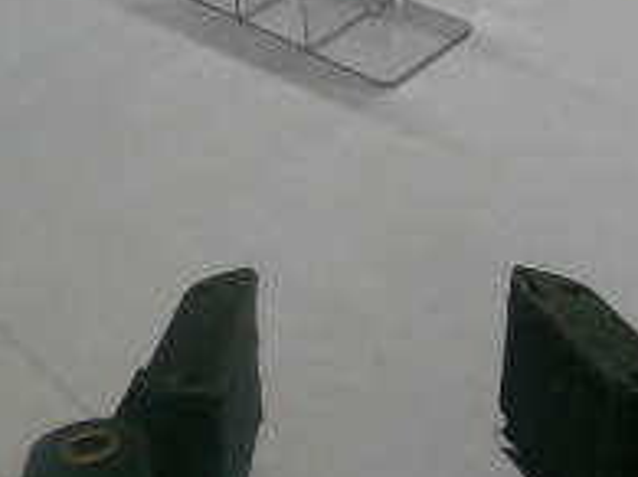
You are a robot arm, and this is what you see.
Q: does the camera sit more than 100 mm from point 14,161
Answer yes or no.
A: yes
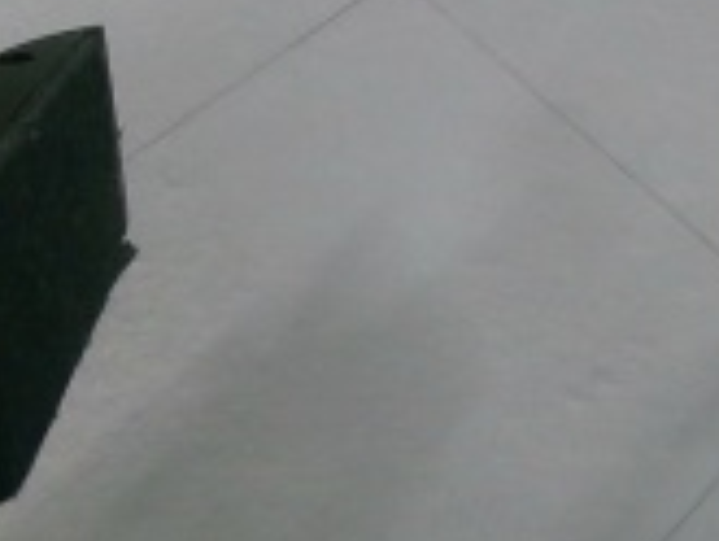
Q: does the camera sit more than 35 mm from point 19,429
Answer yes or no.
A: yes
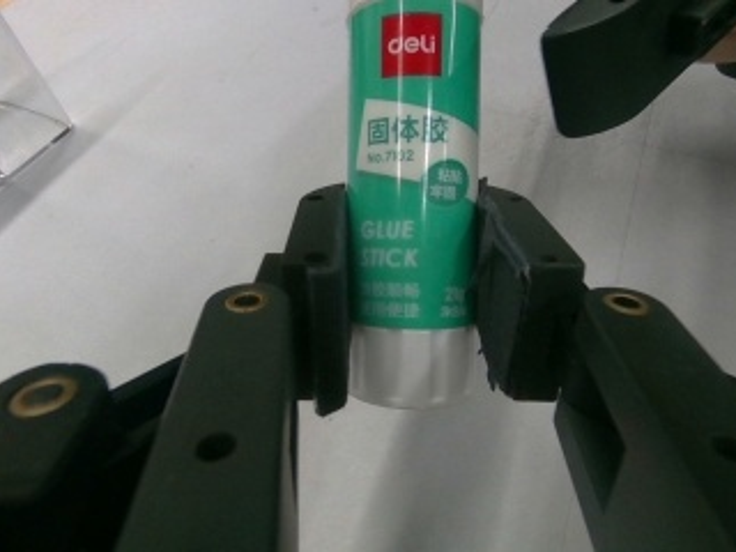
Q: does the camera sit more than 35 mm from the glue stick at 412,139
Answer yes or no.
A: yes
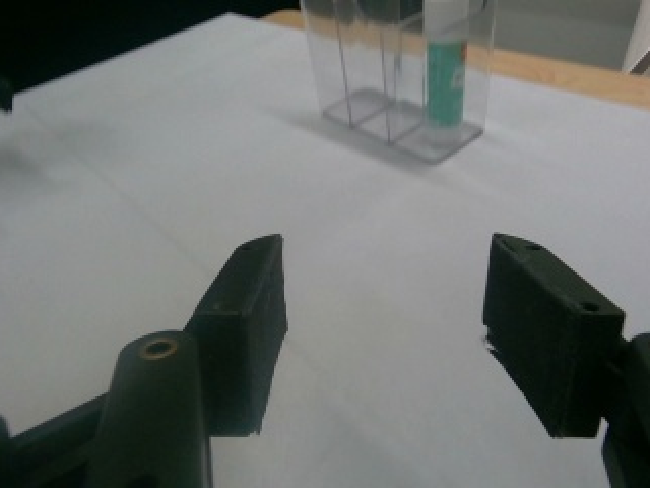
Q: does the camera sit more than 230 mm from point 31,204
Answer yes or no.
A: yes
